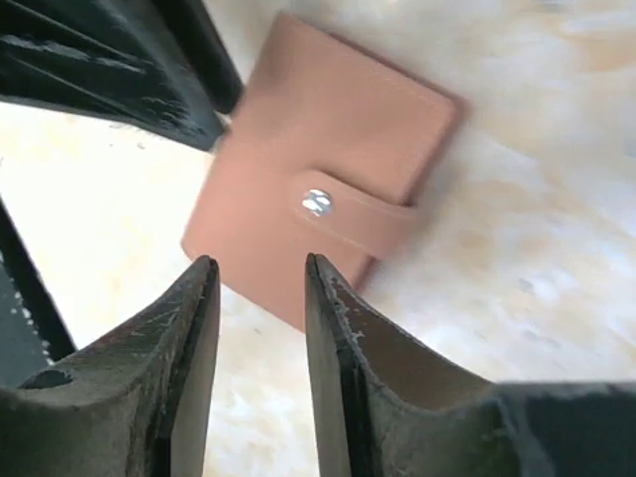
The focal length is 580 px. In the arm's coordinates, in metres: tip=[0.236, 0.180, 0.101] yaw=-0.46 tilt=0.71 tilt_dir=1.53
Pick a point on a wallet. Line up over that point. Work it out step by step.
Wallet: pixel (341, 127)
Going straight down, the gripper lands at: (323, 208)
Error right in the picture ≈ 0.006 m
Error up in the picture ≈ 0.029 m
Picture right, in the arm's axes = (cos(yaw), sin(yaw)) = (cos(-0.46), sin(-0.46)) = (0.896, -0.444)
Picture up, in the arm's axes = (-sin(yaw), cos(yaw)) = (0.444, 0.896)
Move = error right * picture right + error up * picture up = 0.006 * (0.896, -0.444) + 0.029 * (0.444, 0.896) = (0.018, 0.023) m
Goal = tip + move = (0.236, 0.180) + (0.018, 0.023) = (0.254, 0.203) m
Length of the move = sqrt(0.018^2 + 0.023^2) = 0.029 m
Lined up before moving (within 0.02 m)? 0.029 >= 0.02, so no
